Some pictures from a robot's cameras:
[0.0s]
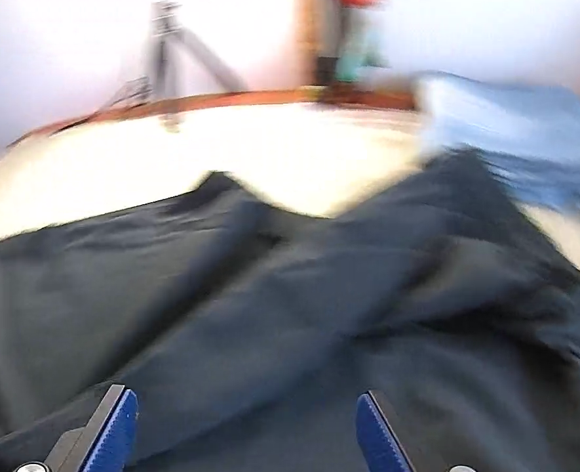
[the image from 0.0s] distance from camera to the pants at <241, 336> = 24 centimeters
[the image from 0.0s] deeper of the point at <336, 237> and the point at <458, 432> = the point at <336, 237>
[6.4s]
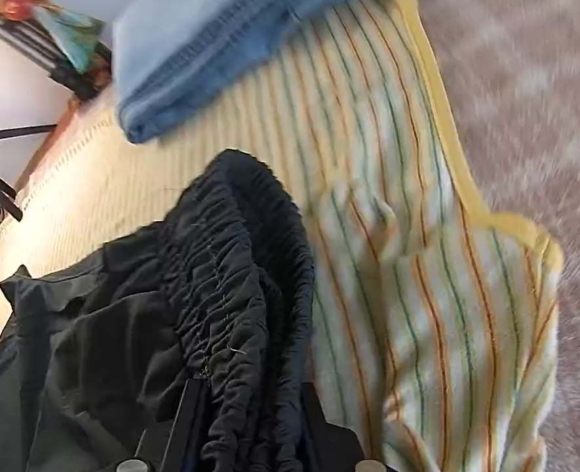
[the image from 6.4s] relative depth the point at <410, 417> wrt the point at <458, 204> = -3 centimeters
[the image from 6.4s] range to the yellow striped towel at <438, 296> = 13 centimeters
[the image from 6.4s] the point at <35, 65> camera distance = 48 centimeters
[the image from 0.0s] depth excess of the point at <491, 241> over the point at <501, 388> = 6 centimeters
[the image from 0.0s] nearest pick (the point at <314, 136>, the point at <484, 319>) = the point at <484, 319>
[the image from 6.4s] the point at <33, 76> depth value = 49 centimeters
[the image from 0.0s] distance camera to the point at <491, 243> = 24 centimeters
